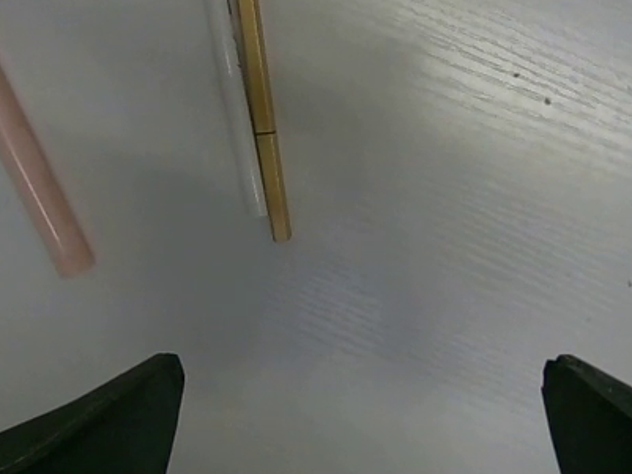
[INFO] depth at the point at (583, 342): 23 centimeters.
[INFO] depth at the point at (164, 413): 14 centimeters.
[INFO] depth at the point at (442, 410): 25 centimeters.
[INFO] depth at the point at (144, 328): 25 centimeters.
